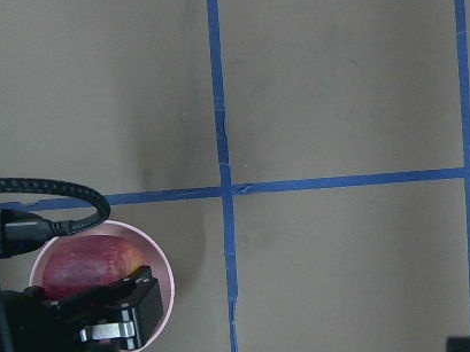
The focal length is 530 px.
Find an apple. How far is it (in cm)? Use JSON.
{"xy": [83, 263], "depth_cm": 41.5}
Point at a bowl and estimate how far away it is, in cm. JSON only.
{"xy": [139, 239], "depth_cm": 46.3}
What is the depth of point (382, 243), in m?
0.510
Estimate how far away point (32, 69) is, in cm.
48.3
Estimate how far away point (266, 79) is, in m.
0.497
